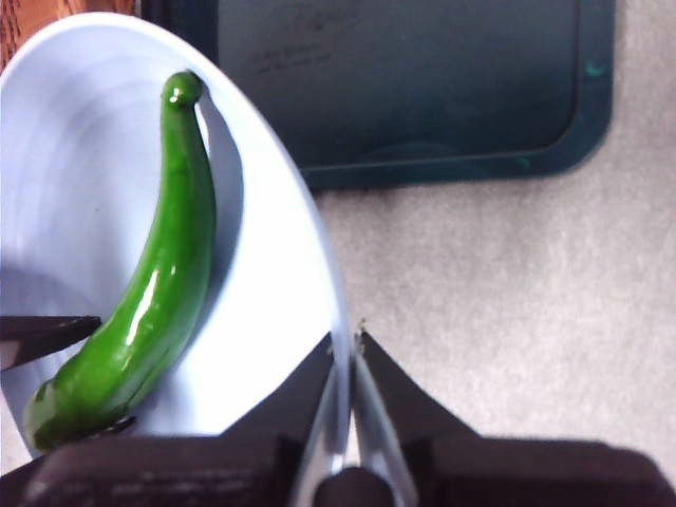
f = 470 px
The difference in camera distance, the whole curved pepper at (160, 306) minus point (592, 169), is -1.3 inches.
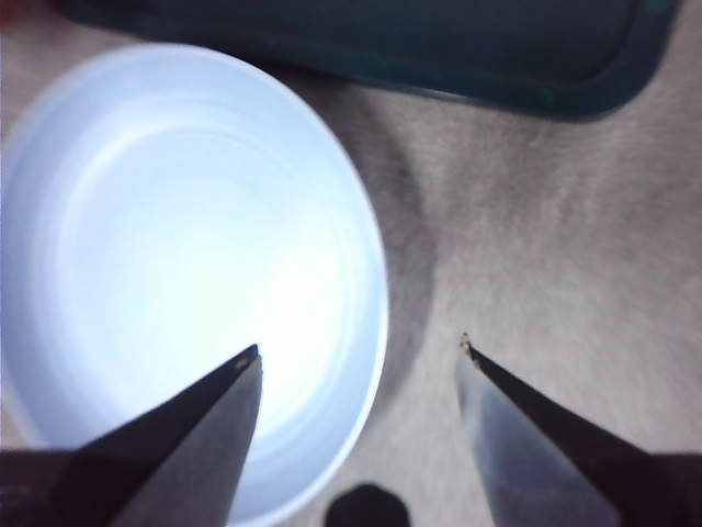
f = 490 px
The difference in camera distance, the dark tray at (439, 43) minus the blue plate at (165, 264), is -1.8 inches.
